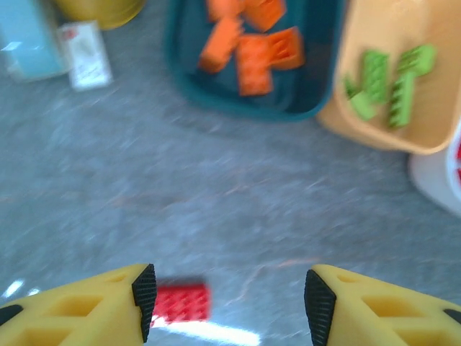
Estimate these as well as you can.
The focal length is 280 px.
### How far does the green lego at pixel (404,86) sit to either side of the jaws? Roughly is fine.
Right by 21 cm.

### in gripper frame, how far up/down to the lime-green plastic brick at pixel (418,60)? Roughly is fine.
Up by 5 cm.

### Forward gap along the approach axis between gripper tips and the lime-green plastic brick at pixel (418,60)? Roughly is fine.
Approximately 30 cm.

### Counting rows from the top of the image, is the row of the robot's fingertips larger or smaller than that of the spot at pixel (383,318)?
Smaller.

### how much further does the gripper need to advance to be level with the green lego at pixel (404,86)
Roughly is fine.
Approximately 28 cm.

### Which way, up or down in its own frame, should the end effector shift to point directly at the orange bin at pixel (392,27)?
Up.

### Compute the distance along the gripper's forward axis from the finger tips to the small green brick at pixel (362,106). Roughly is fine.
Approximately 25 cm.

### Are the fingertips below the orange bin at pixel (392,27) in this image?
Yes.

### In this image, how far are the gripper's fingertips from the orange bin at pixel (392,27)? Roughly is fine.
Approximately 42 cm.

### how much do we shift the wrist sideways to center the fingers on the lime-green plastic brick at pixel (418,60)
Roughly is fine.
Right by 23 cm.

